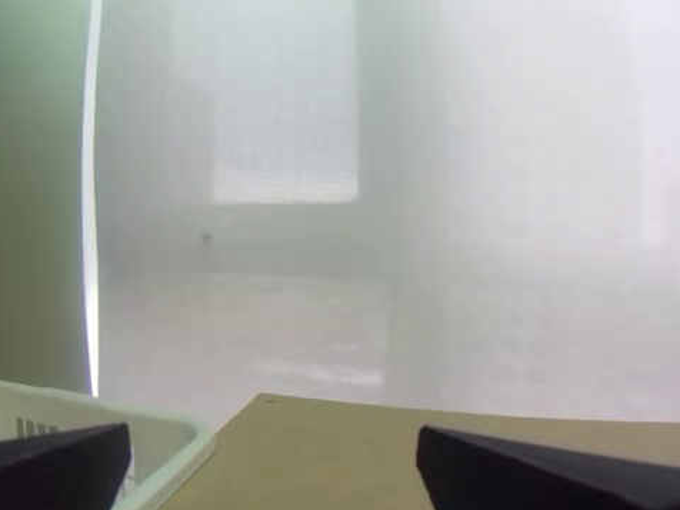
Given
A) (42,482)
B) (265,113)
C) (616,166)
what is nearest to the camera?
(42,482)

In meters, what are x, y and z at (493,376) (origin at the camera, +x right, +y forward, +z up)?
(0.218, 0.651, -0.163)

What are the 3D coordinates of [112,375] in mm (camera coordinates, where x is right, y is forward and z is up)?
(-397, 778, -206)

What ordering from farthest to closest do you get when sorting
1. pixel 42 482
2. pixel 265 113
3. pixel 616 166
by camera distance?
pixel 265 113 → pixel 616 166 → pixel 42 482

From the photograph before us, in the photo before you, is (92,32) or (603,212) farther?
(92,32)

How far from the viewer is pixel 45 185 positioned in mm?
776

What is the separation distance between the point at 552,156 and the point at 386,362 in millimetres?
368

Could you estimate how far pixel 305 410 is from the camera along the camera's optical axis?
0.476 meters

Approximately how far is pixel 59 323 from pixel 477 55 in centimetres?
83.0

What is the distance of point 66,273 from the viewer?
782 mm

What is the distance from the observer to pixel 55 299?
792 millimetres

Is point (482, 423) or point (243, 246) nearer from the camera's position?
point (482, 423)

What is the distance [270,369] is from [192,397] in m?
0.150

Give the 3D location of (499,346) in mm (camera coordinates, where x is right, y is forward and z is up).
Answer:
(222, 647, -120)

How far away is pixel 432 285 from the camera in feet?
2.172

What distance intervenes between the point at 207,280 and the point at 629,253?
619mm

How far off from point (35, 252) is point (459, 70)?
2.569ft

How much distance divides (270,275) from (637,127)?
0.579 metres

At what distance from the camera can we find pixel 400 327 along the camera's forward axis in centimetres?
67.3

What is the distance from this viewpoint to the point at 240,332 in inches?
28.38

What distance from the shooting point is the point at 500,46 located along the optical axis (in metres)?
0.621

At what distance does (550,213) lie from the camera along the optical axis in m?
0.624

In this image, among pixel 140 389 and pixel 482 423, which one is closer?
pixel 482 423
